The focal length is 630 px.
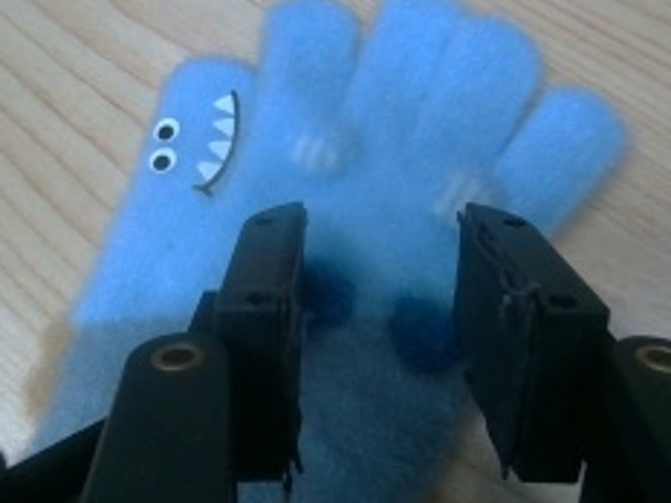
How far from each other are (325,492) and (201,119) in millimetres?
73

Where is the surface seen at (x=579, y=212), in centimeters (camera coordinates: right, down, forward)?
(4.7, -0.8, 12.2)

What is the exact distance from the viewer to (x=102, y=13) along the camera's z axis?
0.469ft

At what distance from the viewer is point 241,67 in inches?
5.09

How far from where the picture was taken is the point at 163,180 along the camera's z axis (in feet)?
0.39

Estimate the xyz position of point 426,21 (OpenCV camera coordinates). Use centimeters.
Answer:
(1.9, -4.8, 13.0)

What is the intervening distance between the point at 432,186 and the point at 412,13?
43 mm

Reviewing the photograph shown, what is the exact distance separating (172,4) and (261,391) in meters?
0.11

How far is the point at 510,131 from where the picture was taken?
0.12m

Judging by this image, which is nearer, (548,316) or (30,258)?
(548,316)

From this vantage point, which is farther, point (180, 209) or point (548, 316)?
point (180, 209)

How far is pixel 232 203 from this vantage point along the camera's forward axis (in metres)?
0.11

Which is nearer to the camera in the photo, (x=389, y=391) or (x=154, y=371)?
(x=154, y=371)

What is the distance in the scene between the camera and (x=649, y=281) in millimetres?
117

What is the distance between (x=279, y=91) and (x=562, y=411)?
0.263 feet

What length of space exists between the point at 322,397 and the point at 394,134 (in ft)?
0.16

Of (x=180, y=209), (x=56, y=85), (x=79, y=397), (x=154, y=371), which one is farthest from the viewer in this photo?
(x=56, y=85)

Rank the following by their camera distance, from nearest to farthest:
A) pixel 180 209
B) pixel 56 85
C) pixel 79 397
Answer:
pixel 79 397 < pixel 180 209 < pixel 56 85

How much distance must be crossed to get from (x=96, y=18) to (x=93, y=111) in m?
0.03

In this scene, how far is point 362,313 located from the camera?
106 mm

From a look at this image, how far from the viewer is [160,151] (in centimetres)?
12.0

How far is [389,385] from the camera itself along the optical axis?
0.339 feet

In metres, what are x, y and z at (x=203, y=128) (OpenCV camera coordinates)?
(-0.026, -0.024, 0.122)
